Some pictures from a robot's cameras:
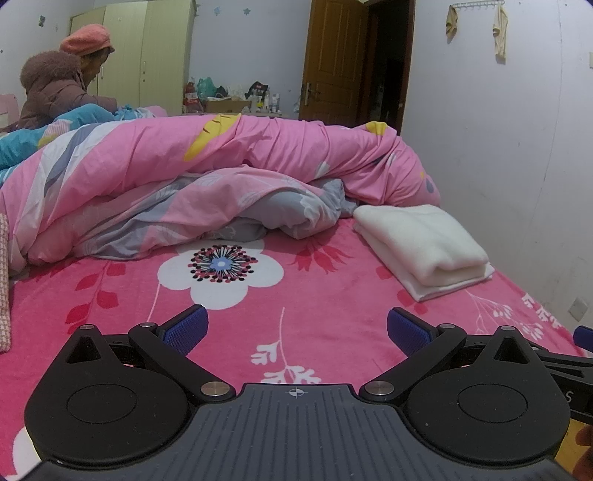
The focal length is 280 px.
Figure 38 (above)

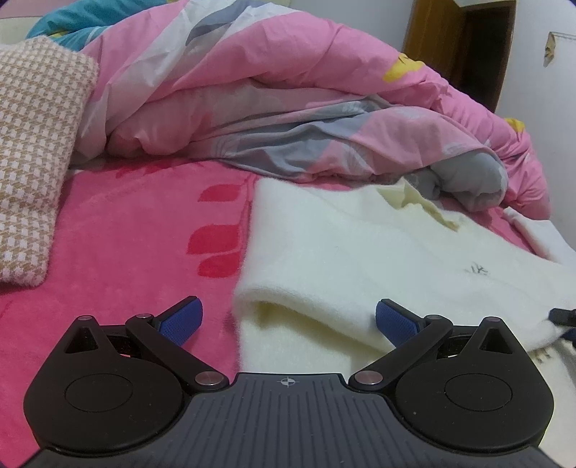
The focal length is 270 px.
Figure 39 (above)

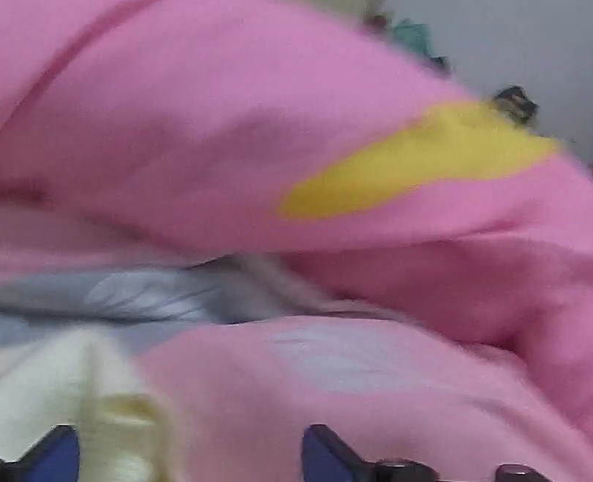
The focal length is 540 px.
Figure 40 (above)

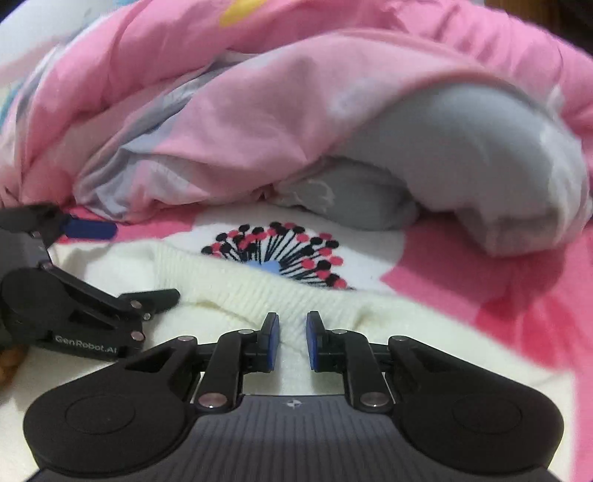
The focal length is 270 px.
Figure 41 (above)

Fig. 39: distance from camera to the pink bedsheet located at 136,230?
8.7 inches
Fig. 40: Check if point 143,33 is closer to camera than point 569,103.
Yes
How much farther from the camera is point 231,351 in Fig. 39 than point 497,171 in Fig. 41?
1.4 inches
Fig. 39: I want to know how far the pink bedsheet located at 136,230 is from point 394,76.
17.8 inches
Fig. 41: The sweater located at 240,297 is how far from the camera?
6.5 inches
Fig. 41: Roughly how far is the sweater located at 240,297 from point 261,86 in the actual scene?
5.7 inches
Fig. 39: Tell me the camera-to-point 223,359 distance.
5.5 inches
